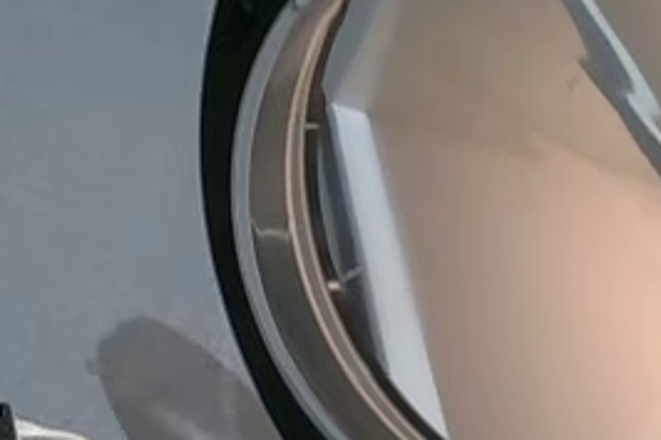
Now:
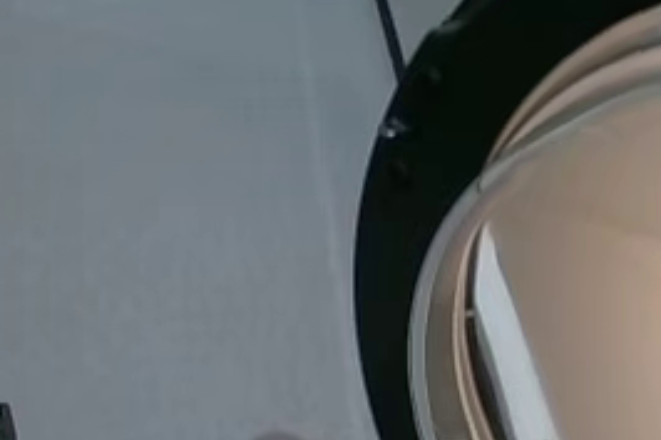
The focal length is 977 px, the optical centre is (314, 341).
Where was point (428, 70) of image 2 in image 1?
out of view
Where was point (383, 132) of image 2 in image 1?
out of view
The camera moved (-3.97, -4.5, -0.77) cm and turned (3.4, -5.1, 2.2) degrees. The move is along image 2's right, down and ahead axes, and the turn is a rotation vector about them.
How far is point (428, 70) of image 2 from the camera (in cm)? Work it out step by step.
Same point in image 1: out of view, so can't triangulate
Estimated depth ~ 46.3 cm
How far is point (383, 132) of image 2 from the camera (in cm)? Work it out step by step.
Same point in image 1: out of view, so can't triangulate
Estimated depth ~ 49.7 cm
